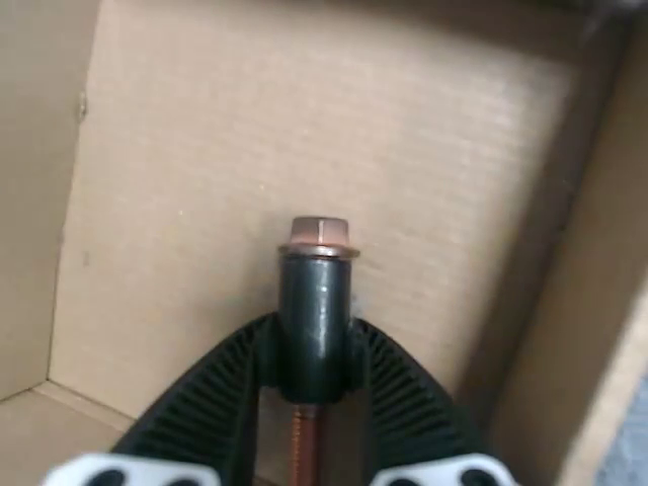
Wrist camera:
Operator: From point (x=619, y=16), how far is the black sleeve at pixel (x=317, y=304)?
Robot: 11.1 cm
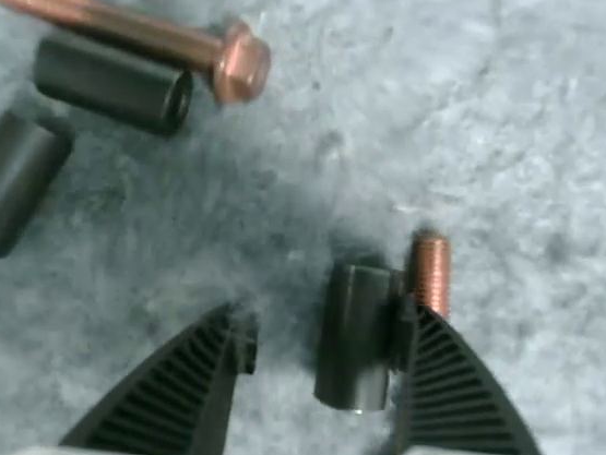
Operator: From the grey mat at pixel (x=548, y=108), how far is the flanged bolt at pixel (x=120, y=24)?
Robot: 11.4 cm
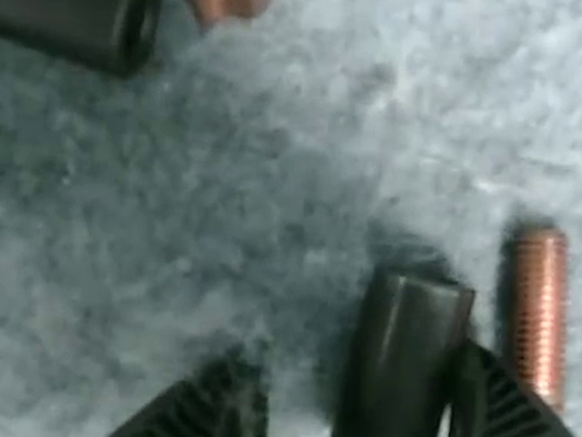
Operator: From the threaded shank at pixel (x=539, y=311), how far is the short sleeve at pixel (x=402, y=378)?
Robot: 2.8 cm
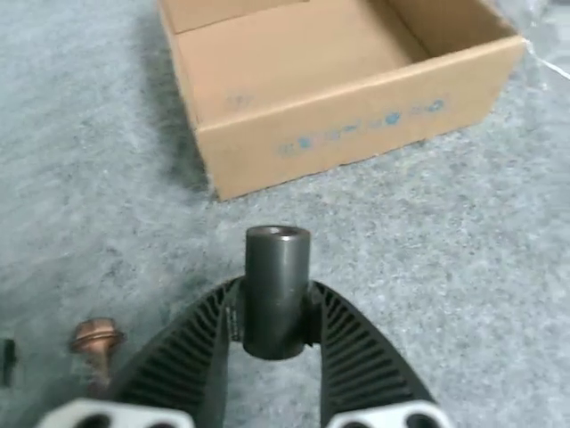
Operator: From the cardboard box at pixel (x=338, y=90), how far is point (x=32, y=120)?
Robot: 19.4 cm
